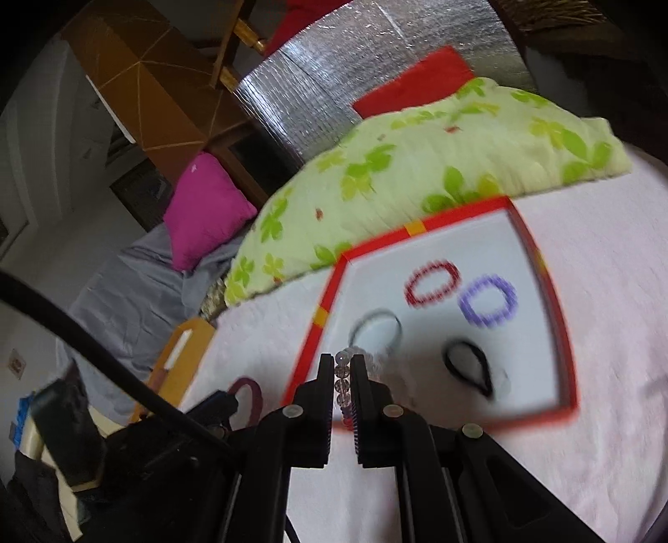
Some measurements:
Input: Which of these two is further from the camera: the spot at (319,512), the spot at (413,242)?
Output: the spot at (413,242)
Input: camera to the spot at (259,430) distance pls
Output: 7.0 cm
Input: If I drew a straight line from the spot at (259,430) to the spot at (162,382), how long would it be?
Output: 63.0 cm
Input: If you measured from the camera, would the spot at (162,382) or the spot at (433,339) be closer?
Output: the spot at (433,339)
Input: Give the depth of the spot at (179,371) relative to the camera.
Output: 50.7 cm
